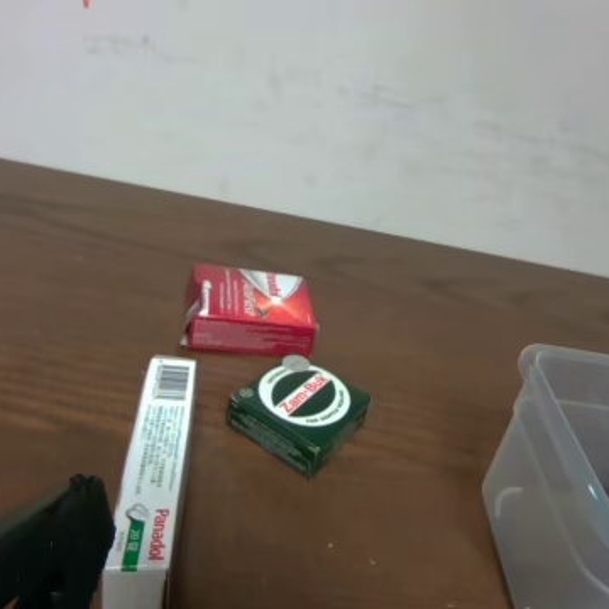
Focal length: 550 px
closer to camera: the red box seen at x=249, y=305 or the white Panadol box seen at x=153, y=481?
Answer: Going with the white Panadol box.
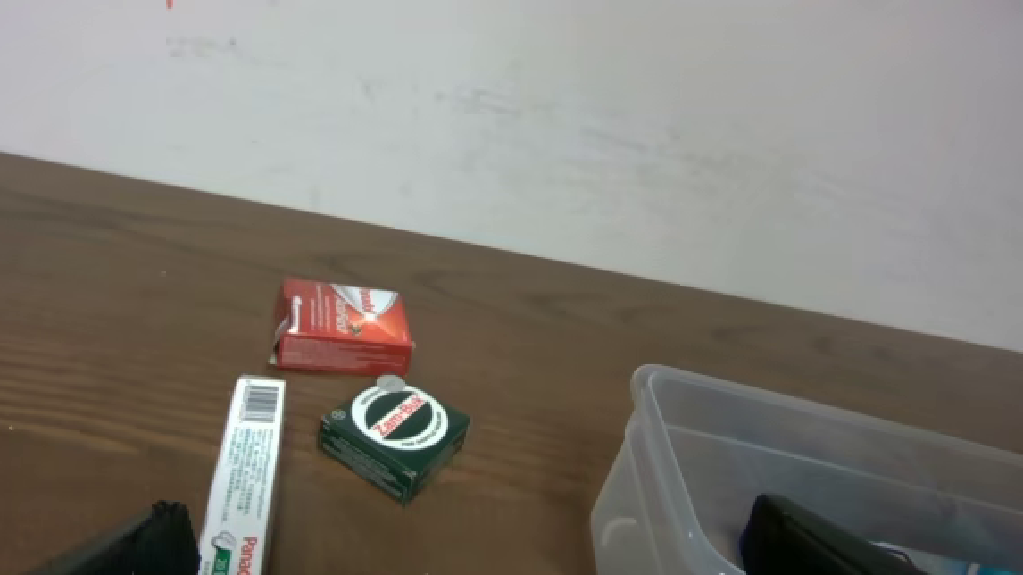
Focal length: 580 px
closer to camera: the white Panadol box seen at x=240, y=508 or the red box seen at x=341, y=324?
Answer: Going with the white Panadol box.
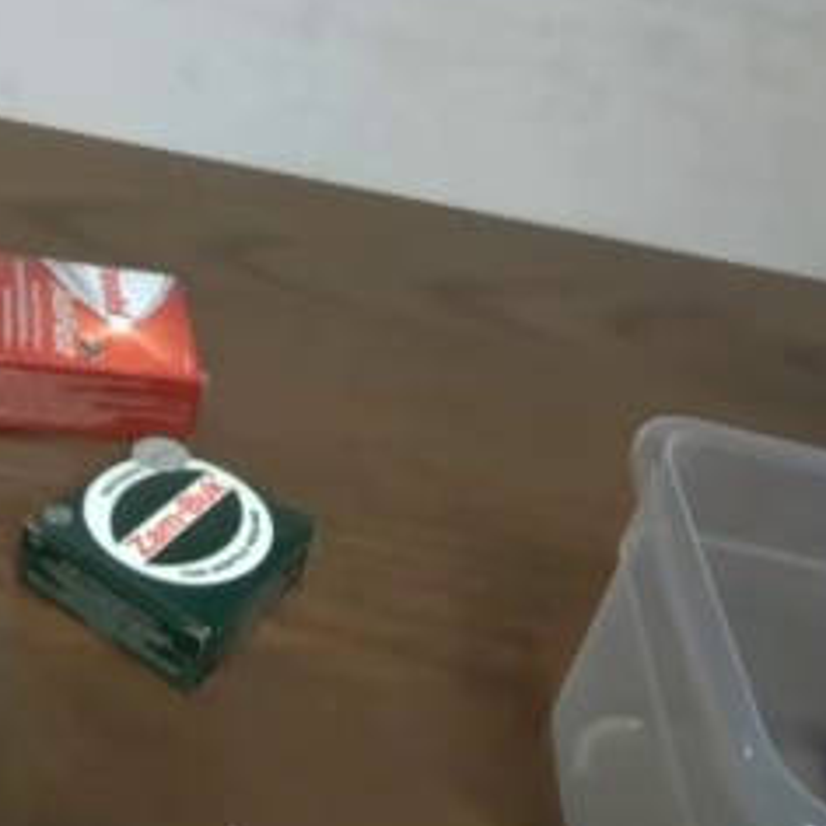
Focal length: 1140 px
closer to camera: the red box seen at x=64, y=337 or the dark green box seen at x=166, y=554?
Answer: Going with the dark green box.
